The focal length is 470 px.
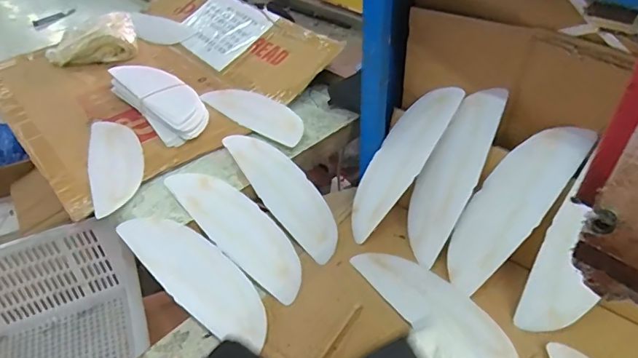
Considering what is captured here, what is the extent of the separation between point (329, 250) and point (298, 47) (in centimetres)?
37.8

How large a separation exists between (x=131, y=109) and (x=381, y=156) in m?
0.425

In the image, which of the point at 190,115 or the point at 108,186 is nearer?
the point at 108,186

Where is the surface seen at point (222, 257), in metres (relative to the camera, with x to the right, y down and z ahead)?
(-0.116, 0.095, 0.562)

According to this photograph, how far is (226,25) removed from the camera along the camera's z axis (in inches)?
35.65

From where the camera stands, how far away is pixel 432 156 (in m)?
0.569

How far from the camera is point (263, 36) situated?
0.850 m

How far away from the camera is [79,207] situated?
605mm

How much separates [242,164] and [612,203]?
511mm

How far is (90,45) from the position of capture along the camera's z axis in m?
0.863

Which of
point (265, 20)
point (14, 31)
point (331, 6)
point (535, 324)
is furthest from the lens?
point (14, 31)

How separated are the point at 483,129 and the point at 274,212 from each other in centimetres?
27.6

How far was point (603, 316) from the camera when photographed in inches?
19.26

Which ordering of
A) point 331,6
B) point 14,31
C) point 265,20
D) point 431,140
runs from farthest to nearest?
point 14,31
point 331,6
point 265,20
point 431,140

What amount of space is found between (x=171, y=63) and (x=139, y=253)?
0.461m

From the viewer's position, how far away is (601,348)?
0.471 meters

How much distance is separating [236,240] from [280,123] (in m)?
0.208

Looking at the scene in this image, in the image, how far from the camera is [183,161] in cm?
66.2

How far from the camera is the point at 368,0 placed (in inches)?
19.60

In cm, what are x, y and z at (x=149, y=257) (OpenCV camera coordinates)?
(-19.7, 9.2, 54.3)

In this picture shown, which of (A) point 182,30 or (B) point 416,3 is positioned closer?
(B) point 416,3

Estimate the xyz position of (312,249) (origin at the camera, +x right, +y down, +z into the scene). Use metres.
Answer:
(-0.008, 0.088, 0.581)

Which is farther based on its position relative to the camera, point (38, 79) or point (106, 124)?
point (38, 79)
